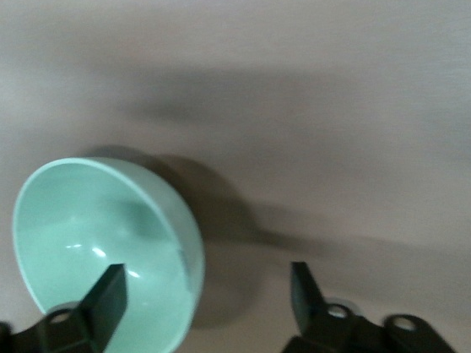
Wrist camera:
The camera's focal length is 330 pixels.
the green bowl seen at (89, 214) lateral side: left
